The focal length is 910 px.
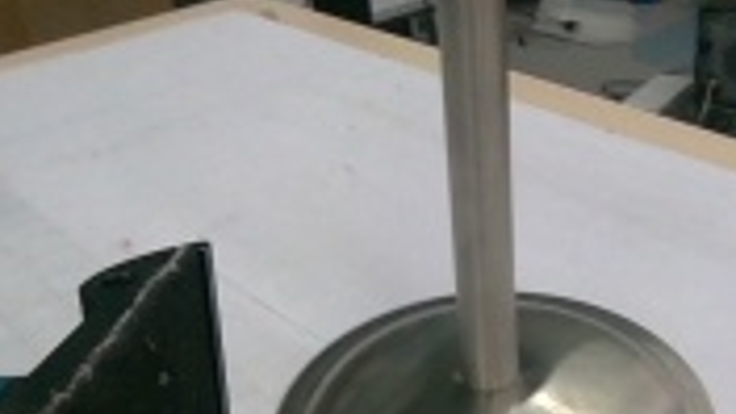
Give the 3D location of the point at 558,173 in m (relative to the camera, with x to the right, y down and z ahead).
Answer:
(0.099, -0.017, 0.463)

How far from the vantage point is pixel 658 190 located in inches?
17.22

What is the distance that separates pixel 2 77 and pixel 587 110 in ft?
1.34

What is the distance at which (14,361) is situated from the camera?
14.42 inches

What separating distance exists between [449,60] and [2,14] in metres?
1.97

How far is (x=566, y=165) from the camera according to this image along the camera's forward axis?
47.2 centimetres

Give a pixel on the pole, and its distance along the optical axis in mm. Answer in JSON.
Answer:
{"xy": [478, 152], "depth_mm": 248}

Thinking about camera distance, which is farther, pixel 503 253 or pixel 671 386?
pixel 671 386

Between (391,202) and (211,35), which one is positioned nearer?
(391,202)

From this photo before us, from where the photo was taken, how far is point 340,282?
392 mm

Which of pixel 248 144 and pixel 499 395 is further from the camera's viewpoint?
pixel 248 144

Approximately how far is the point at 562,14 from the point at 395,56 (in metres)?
2.22

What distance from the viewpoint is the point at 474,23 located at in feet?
0.76

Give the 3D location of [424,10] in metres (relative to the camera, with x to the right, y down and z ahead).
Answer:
(0.170, -0.563, 2.650)

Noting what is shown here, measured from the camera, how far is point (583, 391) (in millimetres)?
305

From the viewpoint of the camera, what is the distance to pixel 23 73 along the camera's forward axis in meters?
0.68

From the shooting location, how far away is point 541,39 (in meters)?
2.66

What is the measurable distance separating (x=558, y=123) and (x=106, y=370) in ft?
1.53
